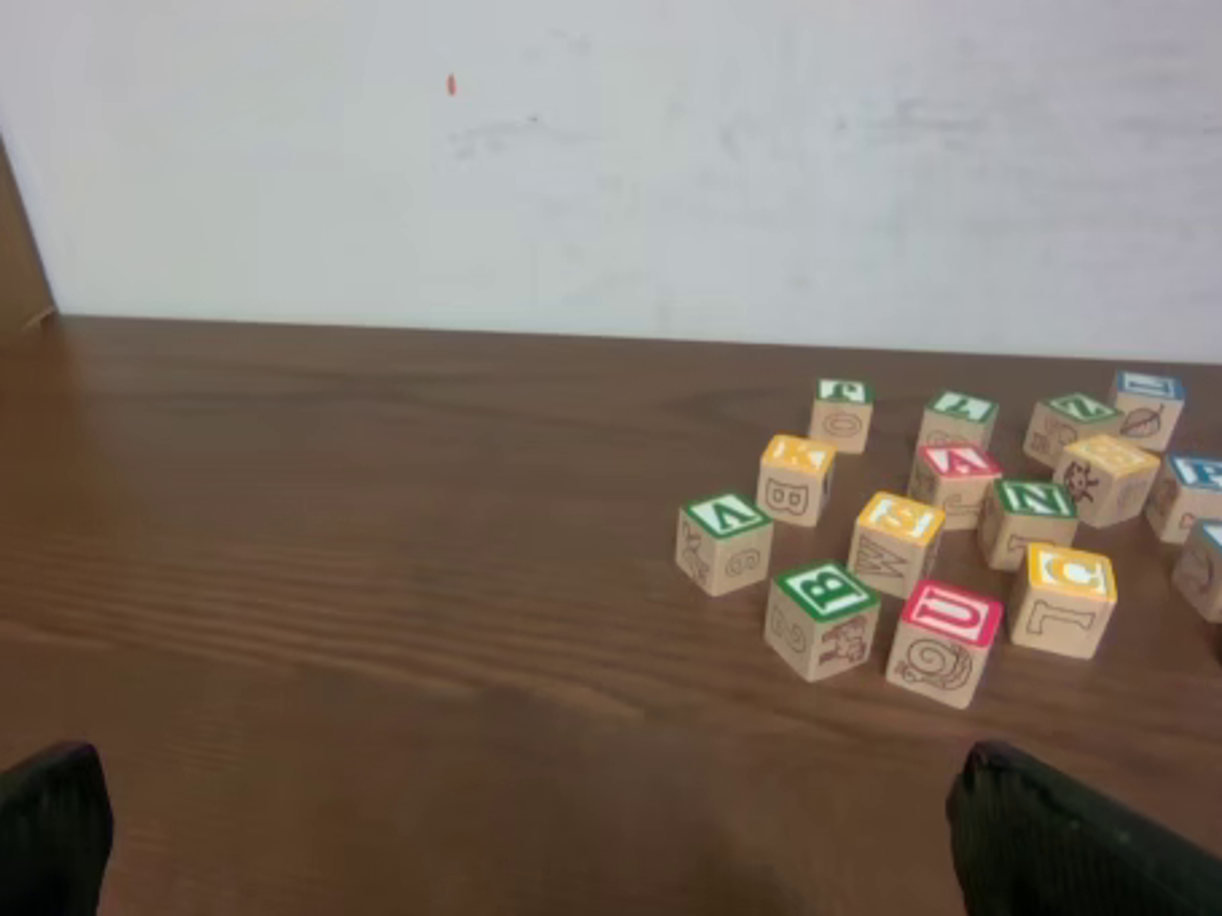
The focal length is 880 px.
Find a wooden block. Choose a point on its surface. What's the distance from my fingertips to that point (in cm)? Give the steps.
Where the fingertips would meet: at (513, 793), depth ≈ 9.5 cm
Wooden block: at (949, 627), depth ≈ 31.1 cm
Forward = object depth − fingertip depth = 31.1 − 9.5 = 21.6 cm
Right of the fingertips ≈ 15.4 cm
Down from the fingertips ≈ 1.7 cm
Total distance = √(forward² + right² + down²) = √(21.6² + 15.4² + 1.7²) = 26.6 cm
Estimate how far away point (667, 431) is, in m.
0.504
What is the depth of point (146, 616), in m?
0.381
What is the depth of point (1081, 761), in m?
0.295
